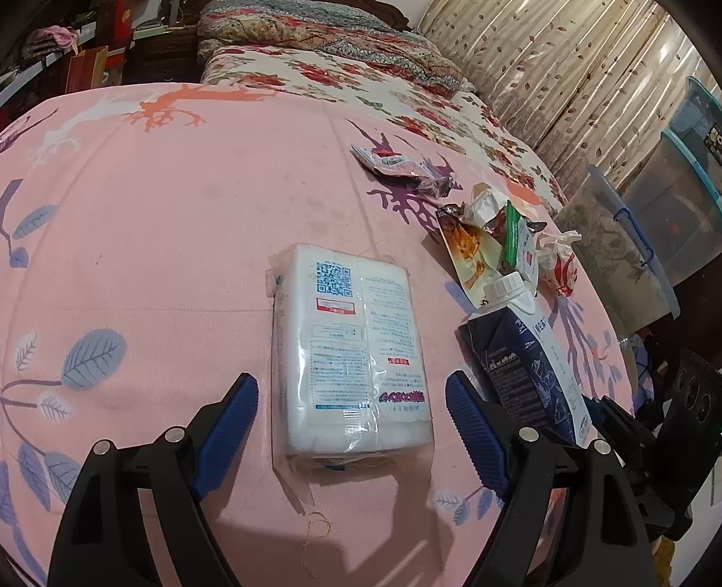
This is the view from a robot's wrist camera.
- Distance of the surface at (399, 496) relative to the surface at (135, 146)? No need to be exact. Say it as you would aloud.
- Three hundred twenty millimetres.
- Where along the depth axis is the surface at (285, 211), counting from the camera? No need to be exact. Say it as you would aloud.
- One hundred eighty-eight millimetres.
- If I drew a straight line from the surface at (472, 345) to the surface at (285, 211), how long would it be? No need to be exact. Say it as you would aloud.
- One hundred fifty-eight millimetres.
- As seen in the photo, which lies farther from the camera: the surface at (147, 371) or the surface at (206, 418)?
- The surface at (147, 371).
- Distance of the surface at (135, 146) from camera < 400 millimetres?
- Yes.
